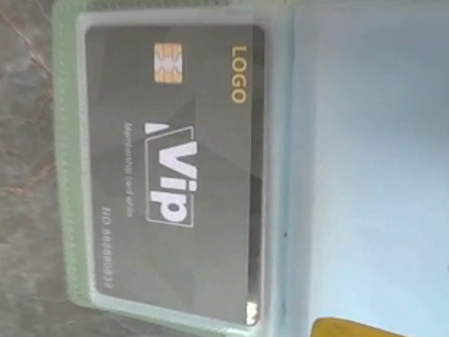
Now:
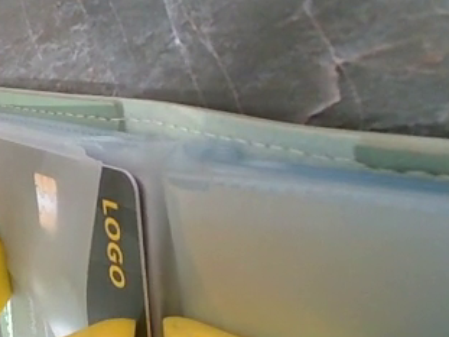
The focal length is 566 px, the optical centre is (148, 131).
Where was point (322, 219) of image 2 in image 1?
[407, 26]
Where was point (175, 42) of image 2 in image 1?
out of view
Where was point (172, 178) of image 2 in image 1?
[303, 20]
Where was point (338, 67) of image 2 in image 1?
out of view
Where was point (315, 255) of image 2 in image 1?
[401, 47]
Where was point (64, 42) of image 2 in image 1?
out of view
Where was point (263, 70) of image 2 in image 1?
out of view
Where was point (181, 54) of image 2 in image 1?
out of view
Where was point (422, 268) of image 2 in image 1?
out of view
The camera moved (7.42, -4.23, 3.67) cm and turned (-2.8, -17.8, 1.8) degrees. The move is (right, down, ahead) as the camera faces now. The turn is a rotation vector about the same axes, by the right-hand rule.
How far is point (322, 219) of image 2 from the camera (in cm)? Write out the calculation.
Same point in image 1: (407, 26)
Lens distortion: small
Corrected for the turn = (407, 26) rotated by (2.8, 17.8, -1.8) degrees = (665, -44)
Disparity in x = 665 − 322 = 343 px
Pixels from centre = 665 − 148 = 517 px
Depth = (focal length × move right − pixels from centre × move ahead) ÷ disparity = (566 × 7.42 − 517 × 3.67) ÷ 343 = (4199.72 − 1897.39) ÷ 343 = 2302.33 ÷ 343 = 6.7 cm
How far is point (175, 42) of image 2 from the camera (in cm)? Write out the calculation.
Same point in image 1: out of view, so can't triangulate
Estimated depth ≈ 8.6 cm
